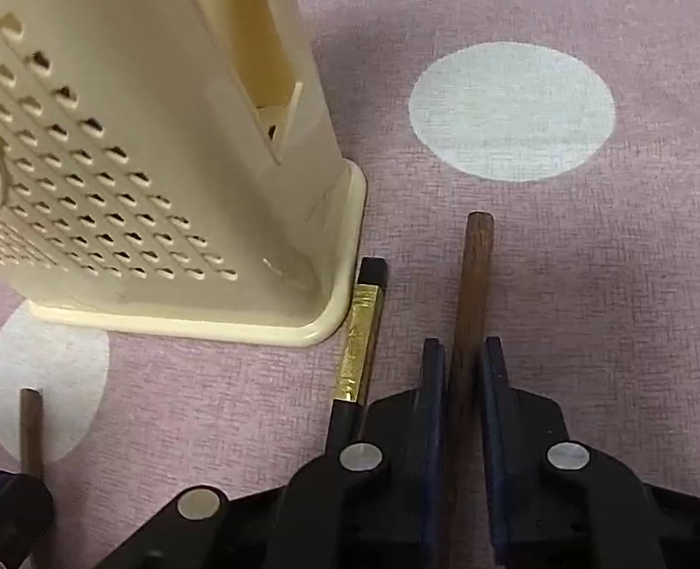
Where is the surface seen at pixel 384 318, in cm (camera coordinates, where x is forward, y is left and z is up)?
(14.3, -0.9, -0.9)

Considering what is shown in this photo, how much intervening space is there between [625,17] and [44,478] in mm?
279

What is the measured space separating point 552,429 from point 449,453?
0.04 m

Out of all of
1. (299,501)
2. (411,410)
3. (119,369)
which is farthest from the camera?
(119,369)

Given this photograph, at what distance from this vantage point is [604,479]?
6.8 centimetres

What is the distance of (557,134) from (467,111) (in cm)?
3.2

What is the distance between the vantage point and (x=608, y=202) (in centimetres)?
14.0

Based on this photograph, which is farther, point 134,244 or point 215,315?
point 215,315

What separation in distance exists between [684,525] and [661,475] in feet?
0.17

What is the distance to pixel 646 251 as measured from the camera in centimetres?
13.0

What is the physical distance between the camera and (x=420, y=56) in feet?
0.62

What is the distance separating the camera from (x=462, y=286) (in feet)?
0.45

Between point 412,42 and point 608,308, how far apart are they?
13.1 cm

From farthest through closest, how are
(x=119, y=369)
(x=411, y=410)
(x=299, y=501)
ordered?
(x=119, y=369)
(x=411, y=410)
(x=299, y=501)

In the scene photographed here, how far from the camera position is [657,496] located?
6.7 centimetres

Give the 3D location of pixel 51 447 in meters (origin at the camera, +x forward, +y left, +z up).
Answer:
(0.154, 0.104, -0.057)

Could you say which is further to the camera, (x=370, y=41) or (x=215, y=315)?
(x=370, y=41)

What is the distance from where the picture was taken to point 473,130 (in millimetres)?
165

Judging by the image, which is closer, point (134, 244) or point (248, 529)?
point (248, 529)

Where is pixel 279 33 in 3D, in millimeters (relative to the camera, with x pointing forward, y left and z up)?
(102, 17, 52)

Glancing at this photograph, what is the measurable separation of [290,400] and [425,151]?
89 mm

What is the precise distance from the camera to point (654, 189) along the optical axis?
5.40 inches

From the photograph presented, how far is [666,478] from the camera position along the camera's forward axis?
10.4 cm
